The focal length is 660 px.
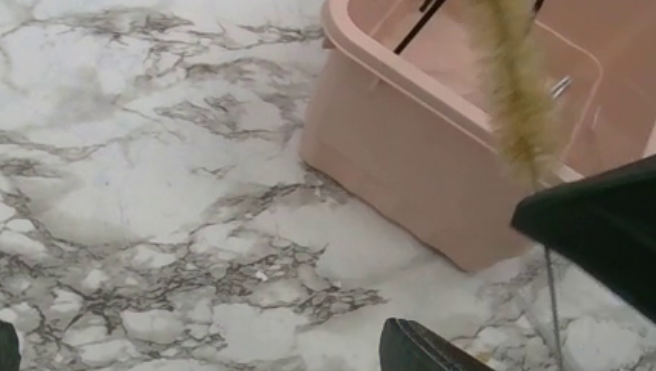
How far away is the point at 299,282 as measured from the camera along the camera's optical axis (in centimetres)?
45.9

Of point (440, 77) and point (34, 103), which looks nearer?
point (34, 103)

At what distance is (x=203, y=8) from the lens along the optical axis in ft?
1.874

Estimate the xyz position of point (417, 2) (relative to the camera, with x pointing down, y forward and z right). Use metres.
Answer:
(-0.164, 0.635, 0.078)

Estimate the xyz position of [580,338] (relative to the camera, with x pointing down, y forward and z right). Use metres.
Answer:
(0.115, 0.515, 0.186)

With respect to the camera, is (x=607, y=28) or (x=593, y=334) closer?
(x=593, y=334)

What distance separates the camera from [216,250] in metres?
0.451

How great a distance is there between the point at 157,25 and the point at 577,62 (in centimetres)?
37.0

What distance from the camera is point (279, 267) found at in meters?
0.460

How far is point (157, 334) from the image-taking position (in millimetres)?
403

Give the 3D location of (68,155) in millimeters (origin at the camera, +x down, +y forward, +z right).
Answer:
(-21, 451, -183)

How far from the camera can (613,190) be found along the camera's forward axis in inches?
9.81

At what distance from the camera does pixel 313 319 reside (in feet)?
1.469

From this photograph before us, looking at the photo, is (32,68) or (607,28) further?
(607,28)

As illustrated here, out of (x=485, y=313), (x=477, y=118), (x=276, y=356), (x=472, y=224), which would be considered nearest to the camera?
(x=477, y=118)

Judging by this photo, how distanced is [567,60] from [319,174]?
0.885 feet

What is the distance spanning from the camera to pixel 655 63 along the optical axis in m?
0.524

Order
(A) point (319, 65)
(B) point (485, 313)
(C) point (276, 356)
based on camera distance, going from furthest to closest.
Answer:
(A) point (319, 65), (B) point (485, 313), (C) point (276, 356)

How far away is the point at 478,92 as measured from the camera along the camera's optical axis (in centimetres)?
62.0

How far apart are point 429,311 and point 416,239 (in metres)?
0.058

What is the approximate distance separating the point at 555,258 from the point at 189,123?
30.7 centimetres

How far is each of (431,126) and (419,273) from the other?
0.132 metres

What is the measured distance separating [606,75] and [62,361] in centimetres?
50.2
